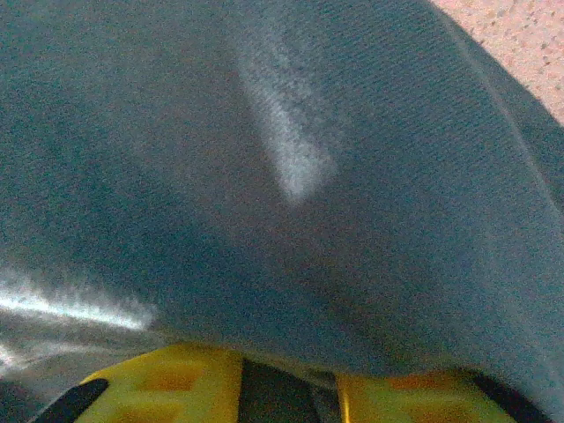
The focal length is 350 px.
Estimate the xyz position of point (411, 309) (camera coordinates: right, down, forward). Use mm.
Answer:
(25, 18, 66)

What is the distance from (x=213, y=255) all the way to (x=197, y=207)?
1.1cm

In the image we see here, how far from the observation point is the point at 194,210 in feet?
0.249

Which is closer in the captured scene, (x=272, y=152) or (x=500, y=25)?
(x=272, y=152)

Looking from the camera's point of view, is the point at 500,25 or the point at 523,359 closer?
the point at 523,359

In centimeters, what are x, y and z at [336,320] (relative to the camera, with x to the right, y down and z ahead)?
(1.1, 2.1, 6.9)

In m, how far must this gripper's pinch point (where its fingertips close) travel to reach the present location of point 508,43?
0.133

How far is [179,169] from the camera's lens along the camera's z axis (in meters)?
0.079

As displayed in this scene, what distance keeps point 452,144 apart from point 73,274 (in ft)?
0.277

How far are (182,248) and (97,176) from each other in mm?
27

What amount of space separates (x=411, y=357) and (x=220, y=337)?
39 mm

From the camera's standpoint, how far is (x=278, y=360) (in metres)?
0.070

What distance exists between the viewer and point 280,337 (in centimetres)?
6.8

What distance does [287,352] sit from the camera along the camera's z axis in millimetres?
67

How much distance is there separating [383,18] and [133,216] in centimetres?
7.1

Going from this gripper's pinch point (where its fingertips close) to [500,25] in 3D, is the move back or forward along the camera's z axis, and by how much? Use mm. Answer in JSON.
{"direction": "forward", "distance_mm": 33}

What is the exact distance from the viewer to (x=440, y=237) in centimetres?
6.8

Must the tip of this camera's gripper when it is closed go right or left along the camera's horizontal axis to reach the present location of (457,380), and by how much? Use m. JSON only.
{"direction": "right", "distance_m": 0.030}

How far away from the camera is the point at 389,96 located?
0.074 m

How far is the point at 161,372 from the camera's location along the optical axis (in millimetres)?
70

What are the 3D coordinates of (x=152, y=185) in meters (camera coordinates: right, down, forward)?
(-0.030, -0.007, 0.078)

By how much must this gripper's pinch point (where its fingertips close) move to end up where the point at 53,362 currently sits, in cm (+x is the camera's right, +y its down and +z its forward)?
(-6.6, 0.7, 0.3)

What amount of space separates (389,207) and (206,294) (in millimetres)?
41

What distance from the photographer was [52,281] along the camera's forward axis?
0.236 ft

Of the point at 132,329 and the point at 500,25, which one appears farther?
the point at 500,25
